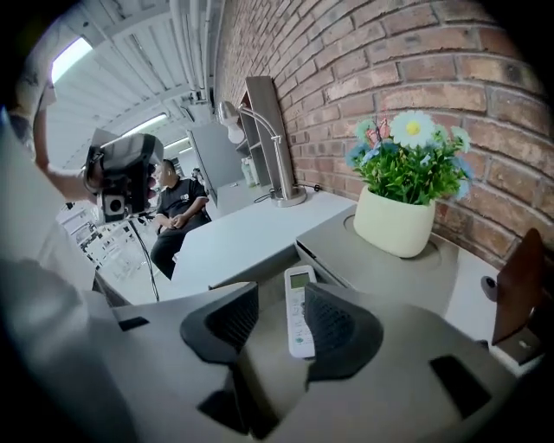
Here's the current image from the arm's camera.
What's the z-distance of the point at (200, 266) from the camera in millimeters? 302 mm
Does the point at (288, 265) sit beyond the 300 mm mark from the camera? no
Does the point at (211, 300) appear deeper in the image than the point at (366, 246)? no
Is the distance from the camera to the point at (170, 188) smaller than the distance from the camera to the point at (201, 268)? no
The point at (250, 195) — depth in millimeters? 773 mm
